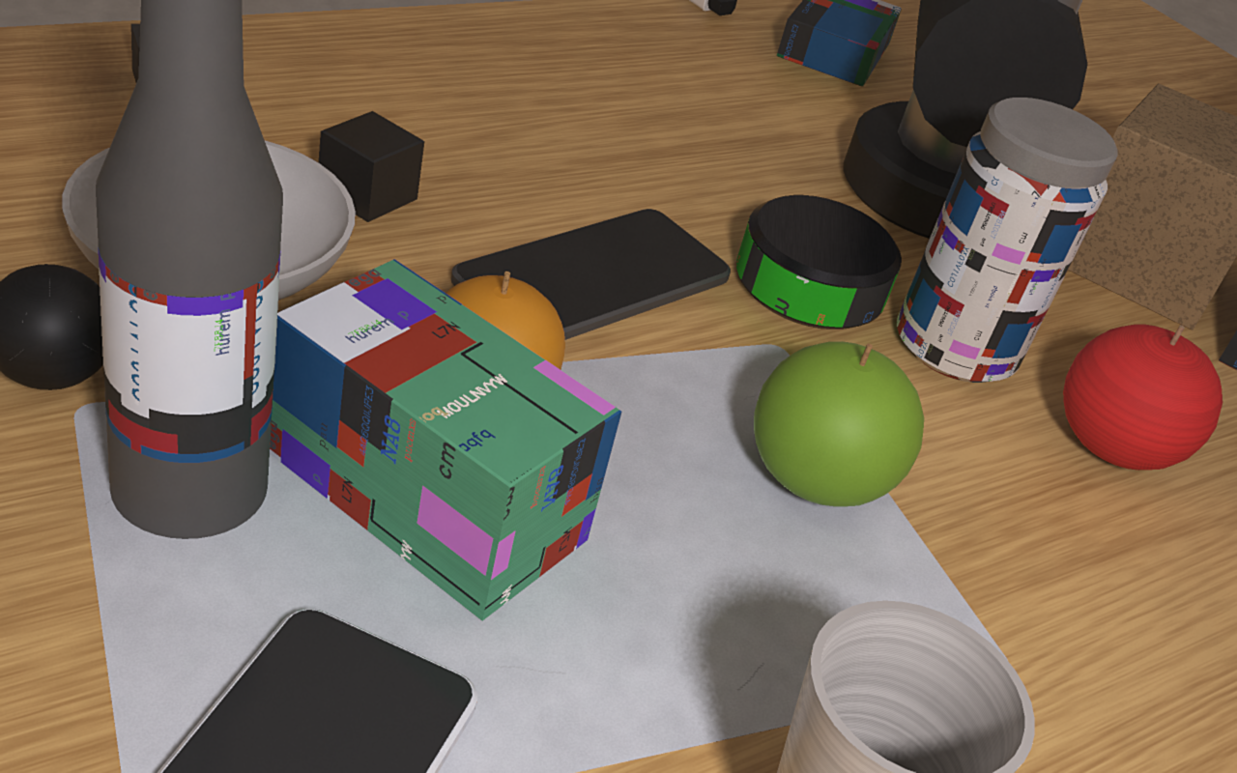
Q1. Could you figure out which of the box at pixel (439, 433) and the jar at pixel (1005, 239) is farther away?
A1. The jar.

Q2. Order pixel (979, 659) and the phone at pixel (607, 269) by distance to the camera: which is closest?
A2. Pixel (979, 659).

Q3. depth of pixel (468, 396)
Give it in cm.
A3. About 49.9 cm.

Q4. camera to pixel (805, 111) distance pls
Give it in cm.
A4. About 91.2 cm.

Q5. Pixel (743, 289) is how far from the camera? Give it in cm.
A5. About 72.7 cm.

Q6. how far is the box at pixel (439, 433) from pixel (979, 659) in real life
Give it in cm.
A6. About 19.9 cm.

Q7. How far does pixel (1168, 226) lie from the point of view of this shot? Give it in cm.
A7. About 76.9 cm.

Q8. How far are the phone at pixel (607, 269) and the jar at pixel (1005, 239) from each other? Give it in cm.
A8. About 19.9 cm.

